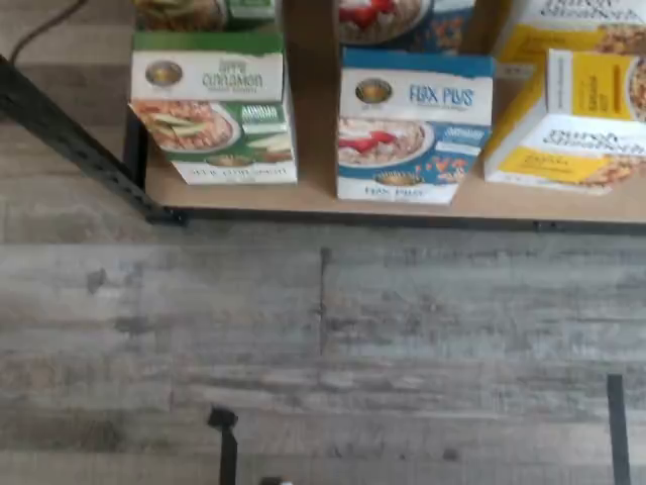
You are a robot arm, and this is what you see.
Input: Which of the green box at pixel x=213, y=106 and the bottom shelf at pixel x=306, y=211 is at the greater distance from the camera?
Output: the bottom shelf
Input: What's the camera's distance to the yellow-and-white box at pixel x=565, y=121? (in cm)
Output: 50.0cm
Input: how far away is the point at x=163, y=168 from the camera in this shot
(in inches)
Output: 27.3in
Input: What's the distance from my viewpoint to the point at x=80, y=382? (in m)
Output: 0.739m
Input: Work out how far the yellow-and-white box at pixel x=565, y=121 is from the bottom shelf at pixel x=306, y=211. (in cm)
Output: 29.7cm
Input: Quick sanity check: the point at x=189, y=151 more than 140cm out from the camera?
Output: nope
